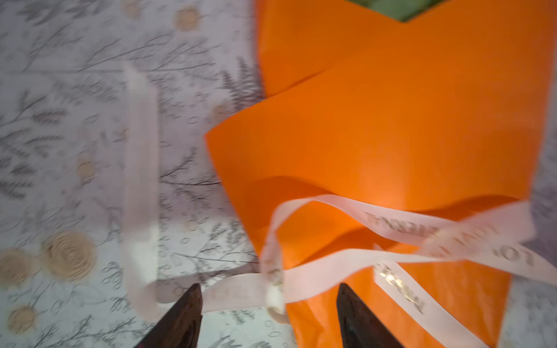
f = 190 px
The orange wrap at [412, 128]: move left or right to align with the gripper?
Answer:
Left
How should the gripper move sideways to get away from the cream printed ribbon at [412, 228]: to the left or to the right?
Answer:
Left
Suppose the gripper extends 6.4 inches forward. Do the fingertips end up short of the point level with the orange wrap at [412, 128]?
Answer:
No
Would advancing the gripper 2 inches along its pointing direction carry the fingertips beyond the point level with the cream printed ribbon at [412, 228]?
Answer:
No
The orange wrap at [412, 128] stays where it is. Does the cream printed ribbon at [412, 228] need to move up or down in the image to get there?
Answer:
Up
